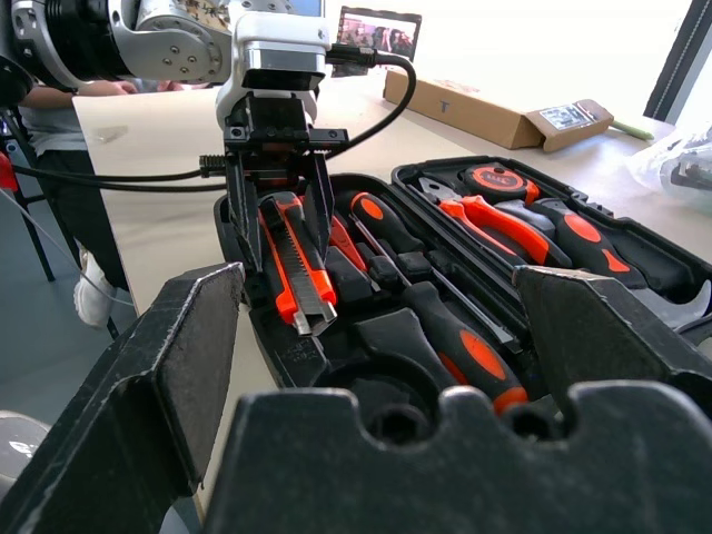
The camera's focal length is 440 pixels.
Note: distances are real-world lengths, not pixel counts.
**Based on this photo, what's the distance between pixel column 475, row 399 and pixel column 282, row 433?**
0.023 metres

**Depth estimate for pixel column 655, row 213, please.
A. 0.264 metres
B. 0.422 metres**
B

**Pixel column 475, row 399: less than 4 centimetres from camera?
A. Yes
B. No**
B

